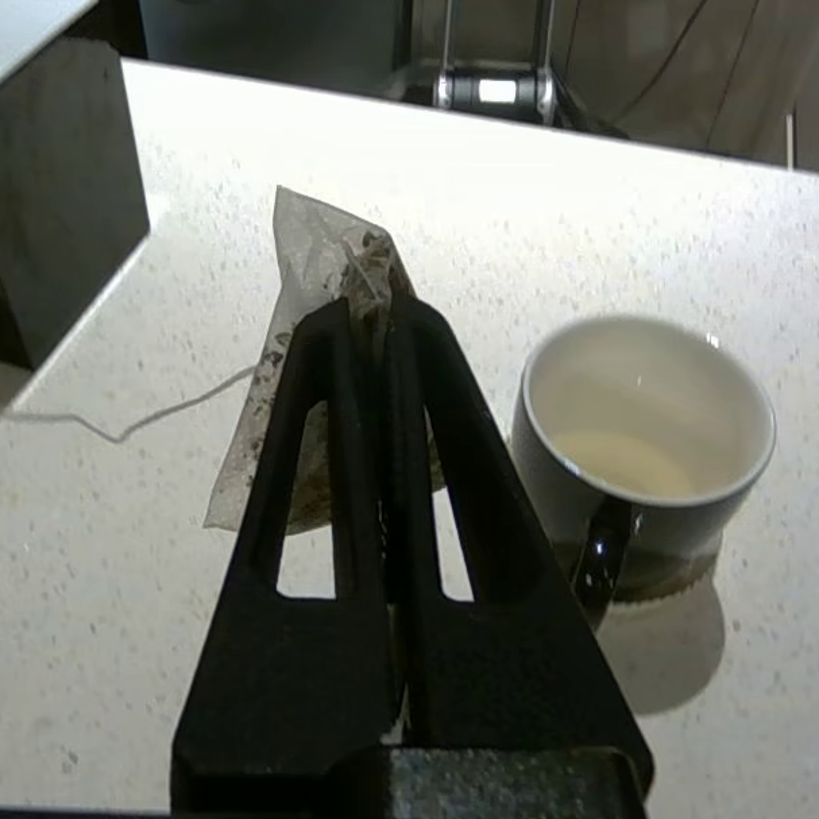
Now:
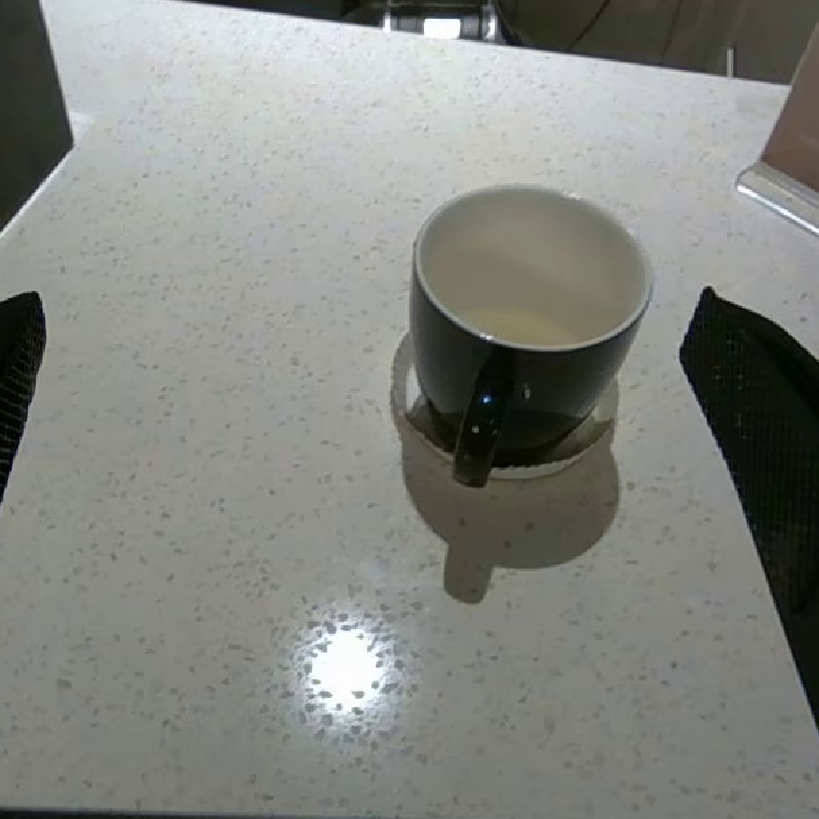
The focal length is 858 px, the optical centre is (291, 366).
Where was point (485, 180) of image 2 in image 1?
[569, 280]
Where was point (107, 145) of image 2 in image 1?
[183, 232]
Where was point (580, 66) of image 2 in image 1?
[662, 159]
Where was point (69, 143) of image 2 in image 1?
[146, 230]
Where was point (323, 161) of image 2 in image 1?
[402, 255]
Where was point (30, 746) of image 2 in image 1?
out of view
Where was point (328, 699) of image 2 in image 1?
out of view
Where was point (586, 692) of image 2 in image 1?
out of view
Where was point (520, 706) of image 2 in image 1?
out of view
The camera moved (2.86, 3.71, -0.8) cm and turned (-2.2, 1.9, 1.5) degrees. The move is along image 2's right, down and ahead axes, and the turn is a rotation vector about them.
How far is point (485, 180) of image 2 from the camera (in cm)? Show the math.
Match in image 1: (569, 280)
Lens distortion: small
Without the rotation = (569, 280) rotated by (2.2, -1.9, -1.5) degrees = (536, 241)
Parallax in y = 241 − 180 = 61 px
Pixels from centre = 241 − 366 = -125 px
Depth = (focal length × move down − pixels from centre × move ahead) / parallax = (858 × 3.71 − (-125) × (-0.8)) / 61 = (3183.18 − 100) / 61 = 3083.18 / 61 = 50.5 cm
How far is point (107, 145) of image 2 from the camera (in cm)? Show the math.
Match in image 1: (183, 232)
Lens distortion: small
Without the rotation = (183, 232) rotated by (2.2, -1.9, -1.5) degrees = (149, 201)
Parallax in y = 201 − 145 = 56 px
Pixels from centre = 201 − 366 = -165 px
Depth = (focal length × move down − pixels from centre × move ahead) / parallax = (858 × 3.71 − (-165) × (-0.8)) / 56 = (3183.18 − 132) / 56 = 3051.18 / 56 = 54.5 cm
